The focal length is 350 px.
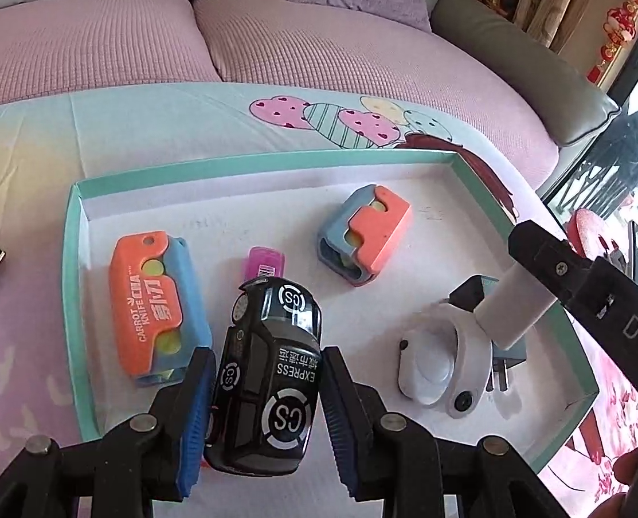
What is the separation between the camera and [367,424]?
0.081 m

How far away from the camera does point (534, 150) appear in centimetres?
65.5

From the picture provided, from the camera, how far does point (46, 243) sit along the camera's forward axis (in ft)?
0.516

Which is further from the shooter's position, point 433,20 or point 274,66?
point 433,20

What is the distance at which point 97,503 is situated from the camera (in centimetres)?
4.4

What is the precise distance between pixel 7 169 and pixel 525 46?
113.7 cm

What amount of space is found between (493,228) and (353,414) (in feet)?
0.782

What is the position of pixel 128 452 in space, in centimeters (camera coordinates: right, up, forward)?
(-4.0, -4.2, 5.9)

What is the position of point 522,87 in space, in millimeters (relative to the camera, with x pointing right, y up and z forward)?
(546, 438, 726)

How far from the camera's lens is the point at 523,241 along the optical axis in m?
0.135

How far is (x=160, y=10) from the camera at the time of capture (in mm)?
445

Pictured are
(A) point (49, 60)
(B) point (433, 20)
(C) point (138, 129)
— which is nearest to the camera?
(C) point (138, 129)

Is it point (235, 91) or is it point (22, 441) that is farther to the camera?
point (235, 91)

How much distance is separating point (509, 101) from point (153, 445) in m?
0.829

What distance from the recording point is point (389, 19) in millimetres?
716

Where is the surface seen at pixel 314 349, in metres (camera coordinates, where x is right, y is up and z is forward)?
(-0.001, -0.029, 0.112)

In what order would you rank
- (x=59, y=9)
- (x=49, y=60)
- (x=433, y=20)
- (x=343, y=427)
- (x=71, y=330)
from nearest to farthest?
(x=343, y=427) → (x=71, y=330) → (x=49, y=60) → (x=59, y=9) → (x=433, y=20)

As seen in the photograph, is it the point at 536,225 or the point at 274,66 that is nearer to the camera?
the point at 536,225

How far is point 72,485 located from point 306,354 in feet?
0.256

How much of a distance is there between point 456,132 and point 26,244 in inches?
17.03

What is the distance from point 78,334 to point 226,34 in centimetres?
50.9

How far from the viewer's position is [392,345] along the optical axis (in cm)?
19.0

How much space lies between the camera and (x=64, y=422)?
0.115 meters
